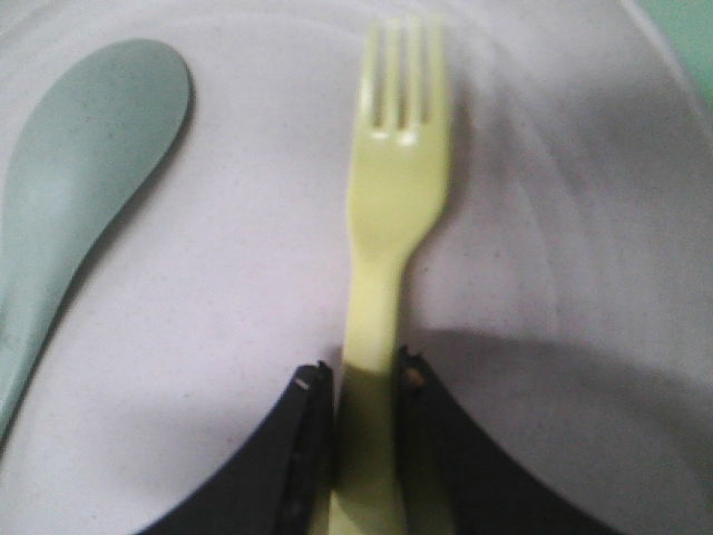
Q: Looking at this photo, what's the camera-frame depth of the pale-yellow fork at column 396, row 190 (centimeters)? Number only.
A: 12.3
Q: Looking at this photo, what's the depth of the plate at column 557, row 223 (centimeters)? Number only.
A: 13.1
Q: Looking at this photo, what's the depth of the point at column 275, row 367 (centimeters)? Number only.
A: 13.7
